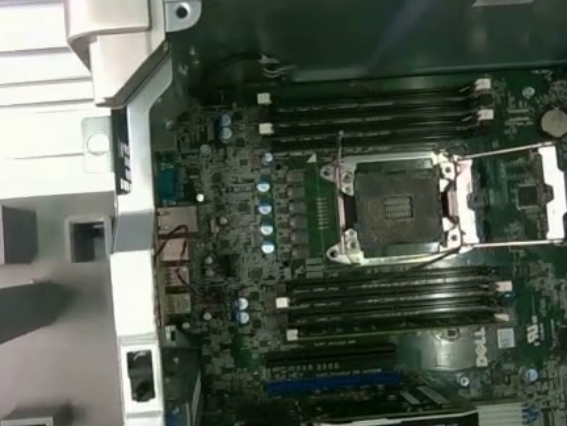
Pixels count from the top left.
The photo places the spot at column 467, row 113 at a depth of 37.2 cm.
The Euclidean distance from the spot at column 453, row 108 to the spot at column 335, row 363 measures 19.4 cm.
distance from the spot at column 293, row 25 to the spot at column 260, row 66 is roughly 7.2 cm
Along the camera's viewing axis, the spot at column 293, row 25 is 26.3 cm out.
Measured point to point, the spot at column 467, row 113 and the spot at column 502, row 142 are 3.3 cm apart.
